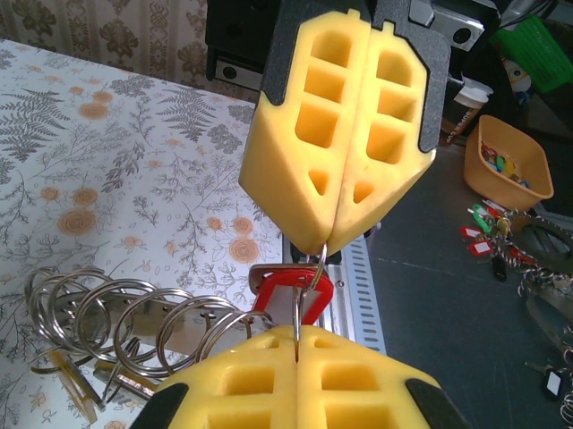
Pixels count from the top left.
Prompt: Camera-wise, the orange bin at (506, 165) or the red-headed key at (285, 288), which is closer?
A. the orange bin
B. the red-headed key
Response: B

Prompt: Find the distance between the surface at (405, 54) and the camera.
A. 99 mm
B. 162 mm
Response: A

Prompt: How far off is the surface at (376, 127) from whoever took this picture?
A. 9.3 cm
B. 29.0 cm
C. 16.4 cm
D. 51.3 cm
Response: A

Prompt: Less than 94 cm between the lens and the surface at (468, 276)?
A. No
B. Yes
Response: B

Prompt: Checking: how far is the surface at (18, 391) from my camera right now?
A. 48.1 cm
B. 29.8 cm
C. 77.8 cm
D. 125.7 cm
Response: B

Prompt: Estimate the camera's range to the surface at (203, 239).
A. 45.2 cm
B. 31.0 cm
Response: A

